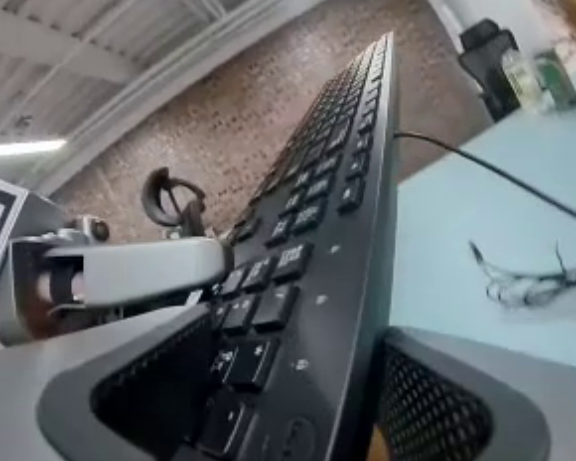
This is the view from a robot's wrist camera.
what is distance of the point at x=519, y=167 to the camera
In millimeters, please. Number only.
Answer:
490
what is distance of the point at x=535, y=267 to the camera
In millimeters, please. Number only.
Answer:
292
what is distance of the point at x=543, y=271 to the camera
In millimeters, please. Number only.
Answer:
278
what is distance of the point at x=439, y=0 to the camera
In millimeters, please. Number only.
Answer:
2444
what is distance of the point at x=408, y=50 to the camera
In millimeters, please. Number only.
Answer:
3101
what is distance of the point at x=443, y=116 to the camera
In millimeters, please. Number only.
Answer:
3297
